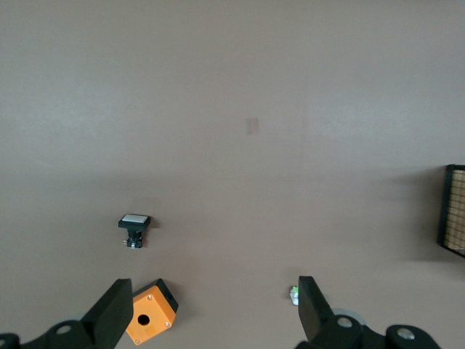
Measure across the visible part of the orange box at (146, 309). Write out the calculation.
Physical size ~ 8.3 cm
Edges: (137, 292), (160, 332)
Size in the image = sqrt((160 - 137)**2 + (332 - 292)**2) = 46 px
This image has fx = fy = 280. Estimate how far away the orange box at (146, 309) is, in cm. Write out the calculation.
Depth = focal length * physical size / size in the image = 280 * 8.3 / 46 = 50.5 cm
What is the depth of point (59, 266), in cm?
55.7
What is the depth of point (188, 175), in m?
0.53
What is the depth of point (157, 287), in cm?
52.5
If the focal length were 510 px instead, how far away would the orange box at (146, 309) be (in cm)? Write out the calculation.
Depth = focal length * physical size / size in the image = 510 * 8.3 / 46 = 92.0 cm
